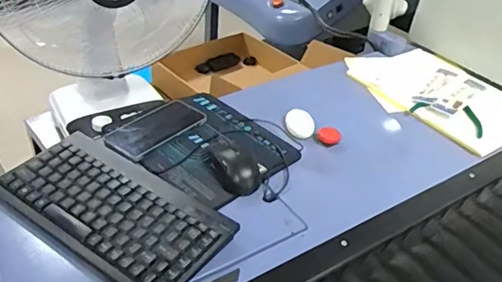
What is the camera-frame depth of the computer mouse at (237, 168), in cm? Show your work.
Opposite edges: (233, 142), (234, 194)
Actual size across the line of sight ≈ 7.4 cm
Size in pixels = sqrt((234 - 233)^2 + (194 - 142)^2) = 52 px
Focal length ≈ 490 px
Depth = focal length * actual size / size in pixels = 490 * 7.4 / 52 = 69.7 cm
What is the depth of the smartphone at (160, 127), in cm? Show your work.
Opposite edges: (117, 151), (189, 106)
Actual size across the line of sight ≈ 13.3 cm
Size in pixels = sqrt((189 - 117)^2 + (151 - 106)^2) = 85 px
Depth = focal length * actual size / size in pixels = 490 * 13.3 / 85 = 76.7 cm
